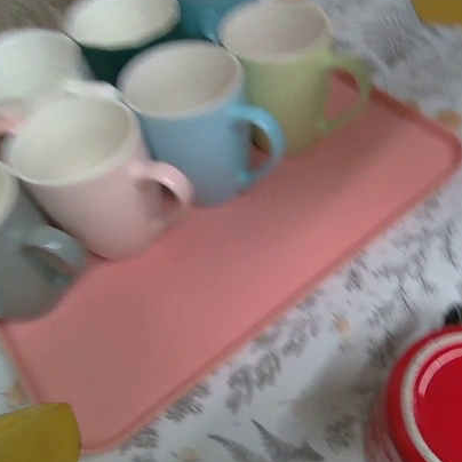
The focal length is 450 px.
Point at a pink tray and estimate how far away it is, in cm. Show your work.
Location: (145, 323)
Edge pixels: (32, 398), (458, 139)
Apparent size = √((458 − 32)² + (398 − 139)²) = 499 px
Physical size ≈ 38.2 cm
Depth = focal length × physical size / apparent size = 450 × 38.2 / 499 = 34.4 cm
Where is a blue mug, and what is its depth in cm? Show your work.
Location: (184, 86)
Edge pixels: (156, 47), (246, 188)
Apparent size = √((246 − 156)² + (188 − 47)²) = 167 px
Physical size ≈ 12.1 cm
Depth = focal length × physical size / apparent size = 450 × 12.1 / 167 = 32.6 cm
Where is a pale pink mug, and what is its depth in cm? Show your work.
Location: (77, 153)
Edge pixels: (40, 107), (155, 236)
Apparent size = √((155 − 40)² + (236 − 107)²) = 173 px
Physical size ≈ 11.4 cm
Depth = focal length × physical size / apparent size = 450 × 11.4 / 173 = 29.7 cm
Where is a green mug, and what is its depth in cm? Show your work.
Location: (280, 39)
Edge pixels: (247, 4), (341, 127)
Apparent size = √((341 − 247)² + (127 − 4)²) = 155 px
Physical size ≈ 12.7 cm
Depth = focal length × physical size / apparent size = 450 × 12.7 / 155 = 36.9 cm
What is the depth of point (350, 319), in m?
0.310
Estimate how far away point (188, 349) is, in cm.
30.3
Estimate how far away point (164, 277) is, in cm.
33.5
